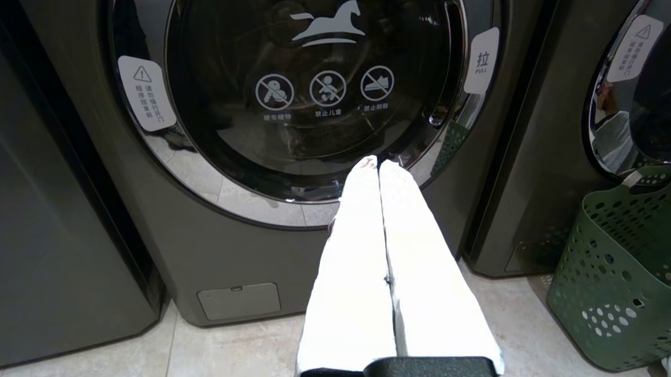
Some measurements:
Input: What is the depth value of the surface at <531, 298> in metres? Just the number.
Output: 0.906
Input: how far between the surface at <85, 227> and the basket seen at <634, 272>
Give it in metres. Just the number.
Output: 0.921
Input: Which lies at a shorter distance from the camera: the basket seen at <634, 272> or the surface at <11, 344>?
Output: basket seen at <634, 272>
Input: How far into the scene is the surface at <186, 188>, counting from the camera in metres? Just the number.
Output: 0.581
